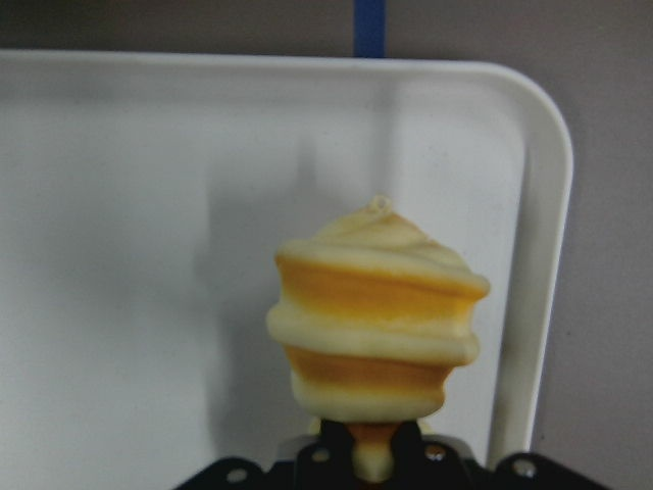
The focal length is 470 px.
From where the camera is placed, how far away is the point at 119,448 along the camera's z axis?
0.193 metres

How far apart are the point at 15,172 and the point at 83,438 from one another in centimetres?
10.8

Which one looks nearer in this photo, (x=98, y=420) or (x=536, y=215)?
(x=536, y=215)

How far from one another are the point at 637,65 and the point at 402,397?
0.449 ft

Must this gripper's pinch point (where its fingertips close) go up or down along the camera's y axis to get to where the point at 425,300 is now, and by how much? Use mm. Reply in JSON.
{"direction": "up", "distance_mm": 44}

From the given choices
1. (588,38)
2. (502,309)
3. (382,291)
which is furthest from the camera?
(502,309)

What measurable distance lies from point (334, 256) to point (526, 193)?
0.289 ft

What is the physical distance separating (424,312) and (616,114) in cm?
10.9

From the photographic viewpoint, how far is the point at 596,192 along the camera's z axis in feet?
0.559

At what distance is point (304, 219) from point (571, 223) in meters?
0.097

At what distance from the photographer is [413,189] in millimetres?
168

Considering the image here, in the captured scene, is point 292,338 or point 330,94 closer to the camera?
point 292,338

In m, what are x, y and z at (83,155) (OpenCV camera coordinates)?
(-0.084, -0.031, 0.162)

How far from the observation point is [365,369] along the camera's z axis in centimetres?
11.8

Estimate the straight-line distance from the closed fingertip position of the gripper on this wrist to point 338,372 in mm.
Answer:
51

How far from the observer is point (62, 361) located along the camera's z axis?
0.183 meters

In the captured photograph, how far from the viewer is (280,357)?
184 millimetres

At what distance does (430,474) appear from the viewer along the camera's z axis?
10.6cm

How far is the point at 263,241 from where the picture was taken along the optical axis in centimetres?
17.2

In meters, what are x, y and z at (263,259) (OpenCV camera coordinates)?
(-0.024, 0.005, 0.174)

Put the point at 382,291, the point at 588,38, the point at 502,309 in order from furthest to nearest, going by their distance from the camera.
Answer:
the point at 502,309 → the point at 588,38 → the point at 382,291

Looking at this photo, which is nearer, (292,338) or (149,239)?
(292,338)

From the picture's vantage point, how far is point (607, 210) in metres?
0.172

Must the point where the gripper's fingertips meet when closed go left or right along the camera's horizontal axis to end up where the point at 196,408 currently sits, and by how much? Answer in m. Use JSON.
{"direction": "left", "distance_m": 0.064}

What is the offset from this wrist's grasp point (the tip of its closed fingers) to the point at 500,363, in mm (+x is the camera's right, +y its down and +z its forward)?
(56, -11, 26)

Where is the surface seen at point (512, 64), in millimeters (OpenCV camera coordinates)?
(62, -60, 159)
